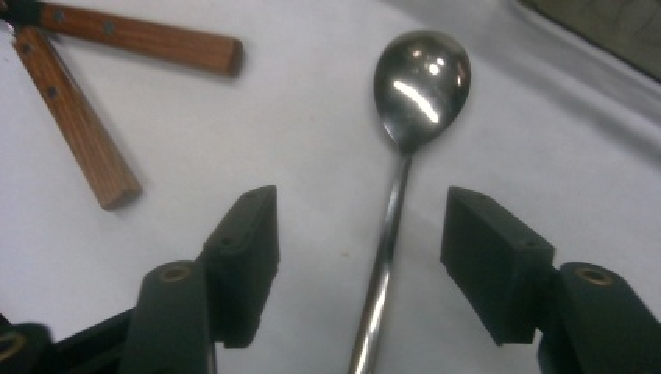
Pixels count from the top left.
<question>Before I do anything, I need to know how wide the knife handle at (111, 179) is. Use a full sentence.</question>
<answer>To grasp the knife handle at (111, 179), the gripper must open about 1.5 cm.</answer>
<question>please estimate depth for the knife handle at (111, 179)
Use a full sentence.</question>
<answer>Along the camera's viewing axis, the knife handle at (111, 179) is 14.4 cm out.</answer>
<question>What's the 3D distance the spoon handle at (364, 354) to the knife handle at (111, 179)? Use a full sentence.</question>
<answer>The actual distance between the spoon handle at (364, 354) and the knife handle at (111, 179) is close to 12.7 cm.</answer>
